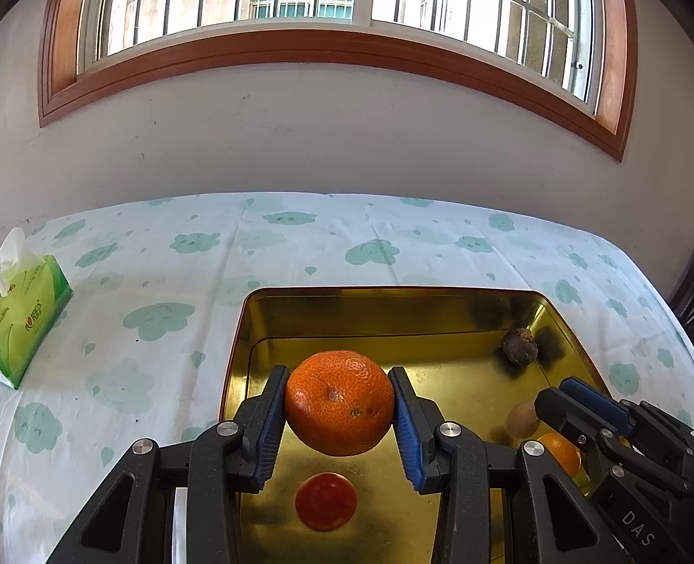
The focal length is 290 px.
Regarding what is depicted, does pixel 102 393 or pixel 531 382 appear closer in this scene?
pixel 102 393

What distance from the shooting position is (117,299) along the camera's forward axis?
0.22 metres

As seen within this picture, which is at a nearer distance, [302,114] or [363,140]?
[302,114]

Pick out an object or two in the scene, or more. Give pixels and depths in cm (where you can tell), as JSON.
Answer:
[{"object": "green tissue pack", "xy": [15, 309]}, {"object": "cherry tomato", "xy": [326, 501], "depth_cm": 10.3}, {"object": "gold metal tray", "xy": [384, 309], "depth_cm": 20.2}]

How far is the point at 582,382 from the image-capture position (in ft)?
0.41

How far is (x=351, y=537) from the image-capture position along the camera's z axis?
0.350 ft

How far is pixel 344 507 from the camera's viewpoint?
0.10 meters

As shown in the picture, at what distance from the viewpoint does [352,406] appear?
9.0cm

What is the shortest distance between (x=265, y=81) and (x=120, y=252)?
37.7 cm

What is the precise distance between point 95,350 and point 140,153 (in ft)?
1.58

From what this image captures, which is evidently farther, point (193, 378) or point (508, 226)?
point (508, 226)

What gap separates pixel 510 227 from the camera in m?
0.44

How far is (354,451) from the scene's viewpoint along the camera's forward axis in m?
0.09

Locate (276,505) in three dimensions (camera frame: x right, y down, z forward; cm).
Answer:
(-3.7, 11.7, 11.7)

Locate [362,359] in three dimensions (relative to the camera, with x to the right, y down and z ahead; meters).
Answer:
(0.006, 0.029, 0.106)

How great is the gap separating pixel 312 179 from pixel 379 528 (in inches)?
21.64

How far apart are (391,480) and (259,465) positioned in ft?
0.35

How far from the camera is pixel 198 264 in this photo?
0.28 metres
